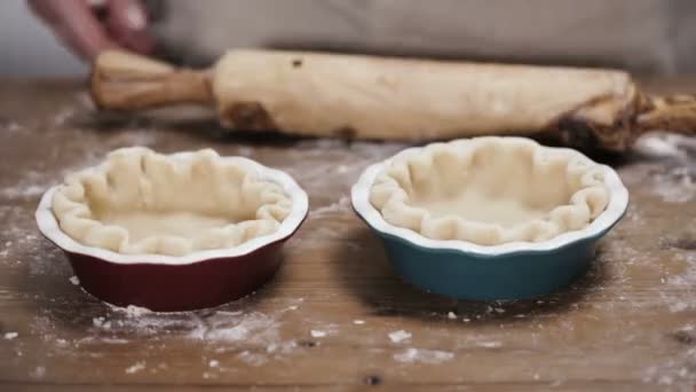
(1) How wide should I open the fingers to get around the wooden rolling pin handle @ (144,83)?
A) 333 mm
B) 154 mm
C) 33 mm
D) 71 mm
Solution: C)
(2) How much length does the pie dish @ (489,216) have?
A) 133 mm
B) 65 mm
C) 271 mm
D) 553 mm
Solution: A)
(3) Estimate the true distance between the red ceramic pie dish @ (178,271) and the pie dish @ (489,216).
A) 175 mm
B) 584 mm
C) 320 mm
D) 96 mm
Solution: A)
